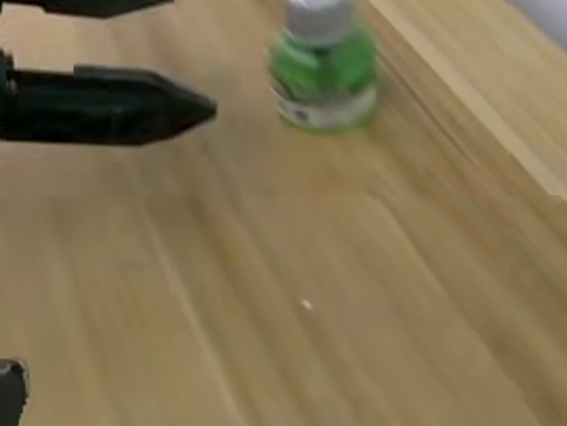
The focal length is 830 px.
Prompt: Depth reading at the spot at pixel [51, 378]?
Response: about 0.284 m

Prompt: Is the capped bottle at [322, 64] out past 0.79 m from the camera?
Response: no

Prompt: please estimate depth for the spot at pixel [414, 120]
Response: about 0.349 m

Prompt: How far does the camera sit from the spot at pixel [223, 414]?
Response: about 0.266 m

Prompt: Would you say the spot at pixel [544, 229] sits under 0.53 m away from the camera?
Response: yes

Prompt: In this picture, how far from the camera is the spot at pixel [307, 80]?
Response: about 0.340 m

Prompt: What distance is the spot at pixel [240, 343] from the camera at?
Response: about 0.284 m

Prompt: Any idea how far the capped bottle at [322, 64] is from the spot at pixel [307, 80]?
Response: about 0.009 m

